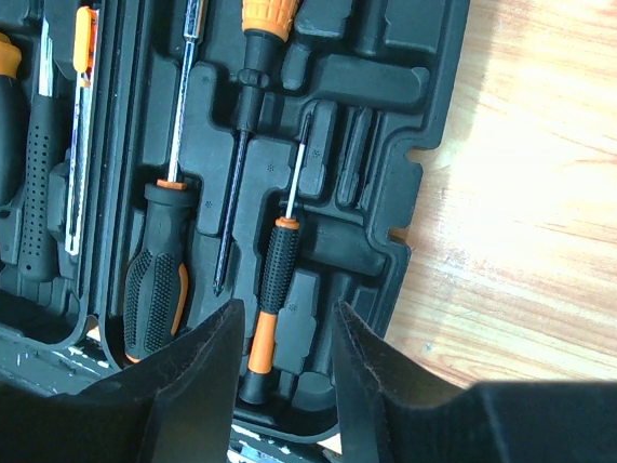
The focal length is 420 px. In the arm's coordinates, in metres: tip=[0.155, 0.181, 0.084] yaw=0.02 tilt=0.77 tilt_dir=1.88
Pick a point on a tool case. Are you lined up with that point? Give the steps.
Tool case: at (369, 65)
Spot straight below the gripper: (318, 286)
Offset right in the image ≈ 0.020 m
Offset up in the image ≈ 0.099 m
Image right, in the arm's axes = (cos(yaw), sin(yaw)) = (cos(0.02), sin(0.02)) = (1.000, 0.020)
Image up, in the arm's axes = (-sin(yaw), cos(yaw)) = (-0.020, 1.000)
Move = offset right × image right + offset up × image up = 0.020 × (1.000, 0.020) + 0.099 × (-0.020, 1.000) = (0.018, 0.099) m
New position = tip + move = (0.155, 0.181) + (0.018, 0.099) = (0.173, 0.280) m
Length of the move = √(0.018² + 0.099²) = 0.101 m
Lined up (within 0.02 m)? 0.101 ≥ 0.02, so no
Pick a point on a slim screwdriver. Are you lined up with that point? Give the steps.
Slim screwdriver: at (282, 251)
Spot straight below the gripper: (318, 286)
Offset right in the image ≈ -0.017 m
Offset up in the image ≈ 0.016 m
Image right, in the arm's axes = (cos(yaw), sin(yaw)) = (cos(0.02), sin(0.02)) = (1.000, 0.020)
Image up, in the arm's axes = (-sin(yaw), cos(yaw)) = (-0.020, 1.000)
Move = offset right × image right + offset up × image up = -0.017 × (1.000, 0.020) + 0.016 × (-0.020, 1.000) = (-0.017, 0.016) m
New position = tip + move = (0.155, 0.181) + (-0.017, 0.016) = (0.138, 0.197) m
Length of the move = √((-0.017)² + 0.016²) = 0.023 m
Lined up (within 0.02 m)? 0.023 ≥ 0.02, so no
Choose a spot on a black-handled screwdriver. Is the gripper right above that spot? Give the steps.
Black-handled screwdriver: at (47, 135)
Spot straight below the gripper: (318, 286)
Offset right in the image ≈ -0.153 m
Offset up in the image ≈ 0.075 m
Image right, in the arm's axes = (cos(yaw), sin(yaw)) = (cos(0.02), sin(0.02)) = (1.000, 0.020)
Image up, in the arm's axes = (-sin(yaw), cos(yaw)) = (-0.020, 1.000)
Move = offset right × image right + offset up × image up = -0.153 × (1.000, 0.020) + 0.075 × (-0.020, 1.000) = (-0.154, 0.072) m
New position = tip + move = (0.155, 0.181) + (-0.154, 0.072) = (0.001, 0.253) m
Length of the move = √((-0.154)² + 0.072²) = 0.170 m
Lined up (within 0.02 m)? 0.170 ≥ 0.02, so no
